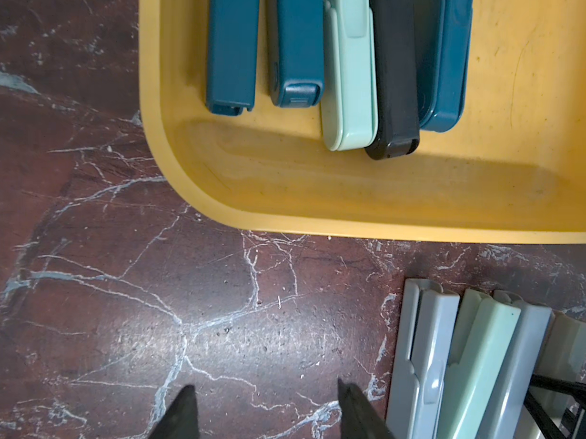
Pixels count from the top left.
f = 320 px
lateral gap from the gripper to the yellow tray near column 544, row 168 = right 25 centimeters
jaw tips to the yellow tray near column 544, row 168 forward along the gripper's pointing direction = 21 centimeters
